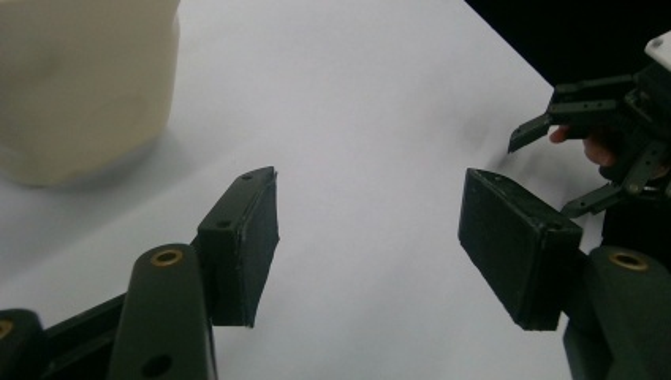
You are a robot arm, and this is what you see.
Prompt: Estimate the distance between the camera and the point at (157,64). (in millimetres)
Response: 142

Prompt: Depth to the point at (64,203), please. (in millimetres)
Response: 166

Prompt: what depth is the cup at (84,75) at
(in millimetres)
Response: 119

